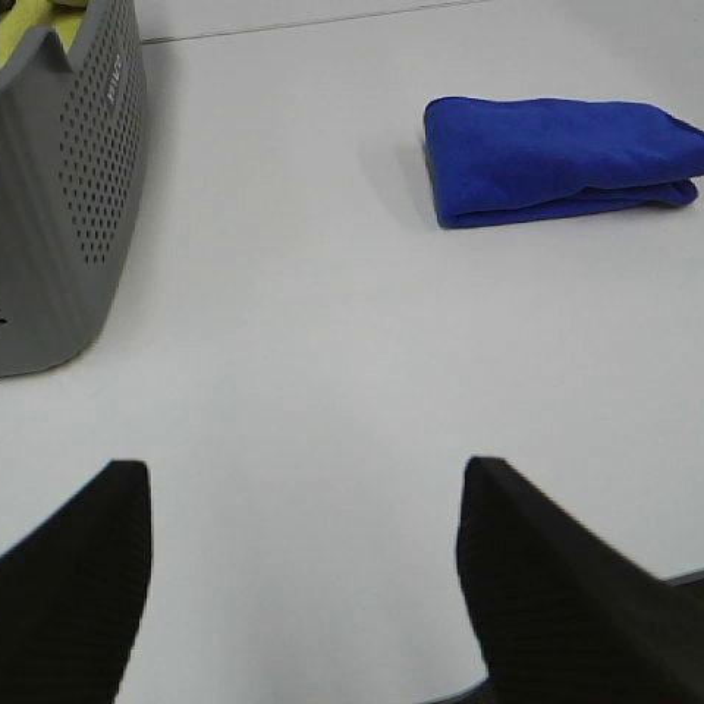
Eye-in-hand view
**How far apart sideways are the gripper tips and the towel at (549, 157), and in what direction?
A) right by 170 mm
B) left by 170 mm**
A

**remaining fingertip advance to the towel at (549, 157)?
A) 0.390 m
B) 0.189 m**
A

